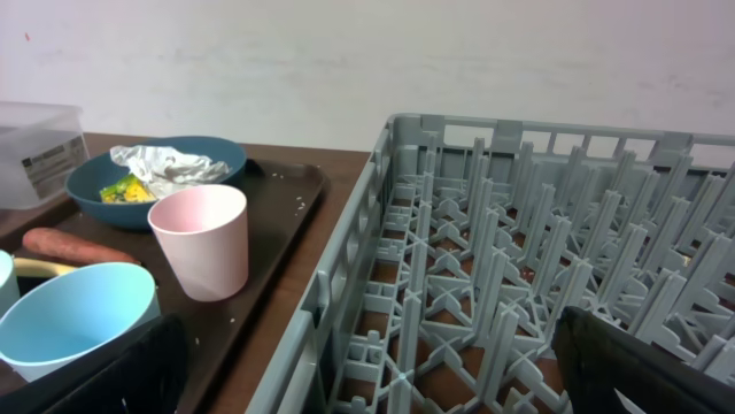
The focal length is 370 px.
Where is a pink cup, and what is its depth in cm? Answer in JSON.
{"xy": [198, 219], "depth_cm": 33.6}
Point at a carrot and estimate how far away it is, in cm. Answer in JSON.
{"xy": [47, 242], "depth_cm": 36.2}
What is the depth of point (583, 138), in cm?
45.6
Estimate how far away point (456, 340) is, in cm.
27.0
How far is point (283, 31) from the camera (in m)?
0.553
